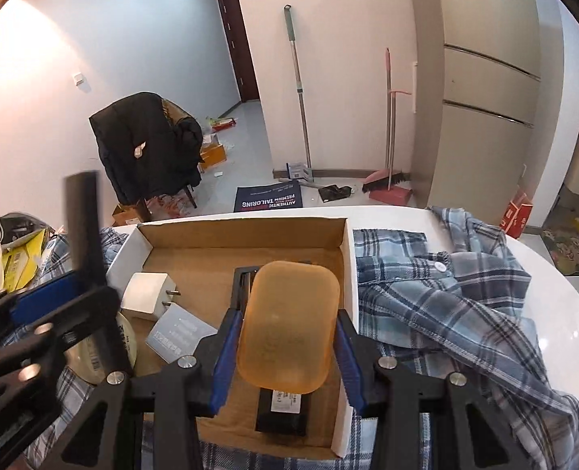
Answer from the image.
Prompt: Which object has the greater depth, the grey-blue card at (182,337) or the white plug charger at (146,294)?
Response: the white plug charger

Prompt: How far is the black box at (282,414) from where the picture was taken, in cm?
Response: 13.0 centimeters

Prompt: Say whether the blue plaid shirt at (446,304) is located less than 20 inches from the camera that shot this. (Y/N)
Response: Y

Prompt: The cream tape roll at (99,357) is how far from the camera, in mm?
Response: 104 millimeters

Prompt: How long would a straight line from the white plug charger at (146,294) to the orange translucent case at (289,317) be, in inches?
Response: 6.8 inches

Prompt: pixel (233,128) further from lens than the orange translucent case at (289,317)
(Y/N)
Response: Y

